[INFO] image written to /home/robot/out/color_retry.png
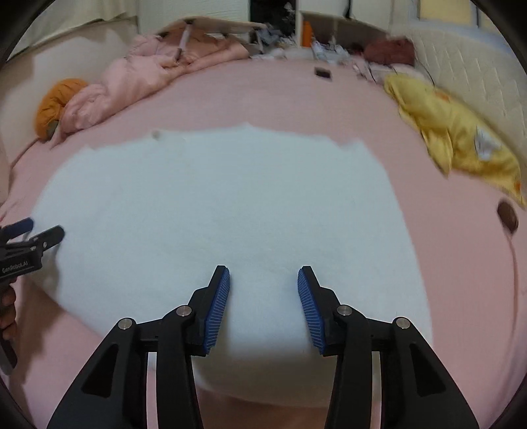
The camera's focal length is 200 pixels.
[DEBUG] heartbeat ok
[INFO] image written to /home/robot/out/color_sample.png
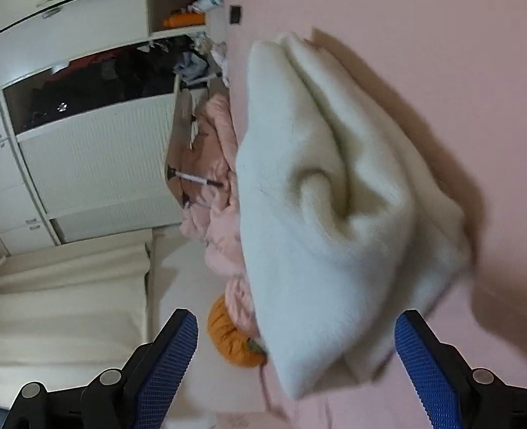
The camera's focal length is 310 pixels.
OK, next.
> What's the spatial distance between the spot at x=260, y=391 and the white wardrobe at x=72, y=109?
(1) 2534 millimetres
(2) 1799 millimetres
2
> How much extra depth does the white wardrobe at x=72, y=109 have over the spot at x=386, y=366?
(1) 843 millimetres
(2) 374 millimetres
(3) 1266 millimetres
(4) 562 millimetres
3
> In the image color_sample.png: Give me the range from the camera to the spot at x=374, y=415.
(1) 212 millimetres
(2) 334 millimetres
1
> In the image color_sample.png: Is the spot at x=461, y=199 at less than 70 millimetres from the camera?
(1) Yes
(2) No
2
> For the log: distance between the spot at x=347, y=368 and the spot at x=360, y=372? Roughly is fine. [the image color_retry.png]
5 millimetres
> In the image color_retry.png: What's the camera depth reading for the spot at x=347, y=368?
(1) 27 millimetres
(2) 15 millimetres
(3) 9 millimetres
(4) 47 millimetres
4
